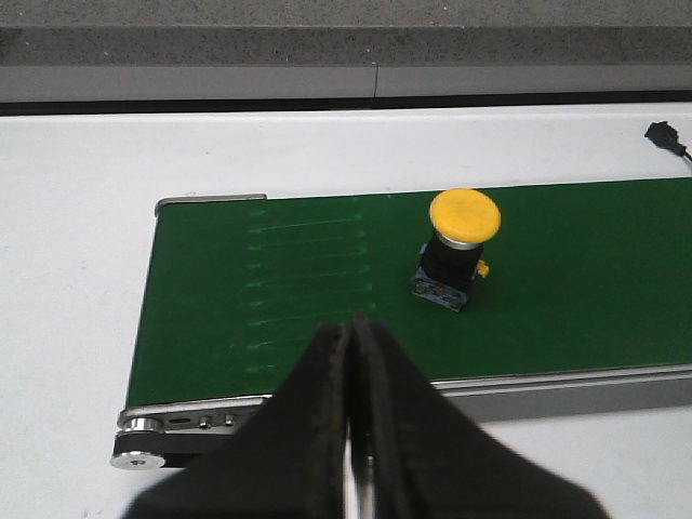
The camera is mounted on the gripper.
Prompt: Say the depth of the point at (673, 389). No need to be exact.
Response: 337 mm

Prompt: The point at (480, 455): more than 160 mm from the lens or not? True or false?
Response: false

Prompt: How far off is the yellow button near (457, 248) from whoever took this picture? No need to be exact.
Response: 295 mm

